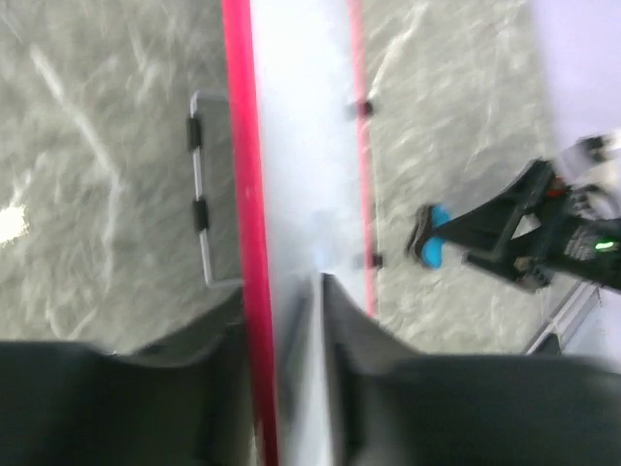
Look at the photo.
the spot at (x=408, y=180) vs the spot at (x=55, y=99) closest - The spot at (x=55, y=99)
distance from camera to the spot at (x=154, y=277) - 0.282 meters
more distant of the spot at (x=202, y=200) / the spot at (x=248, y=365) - The spot at (x=202, y=200)
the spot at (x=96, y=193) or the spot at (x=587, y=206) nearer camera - The spot at (x=96, y=193)
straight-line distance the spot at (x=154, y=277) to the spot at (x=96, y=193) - 0.071 meters
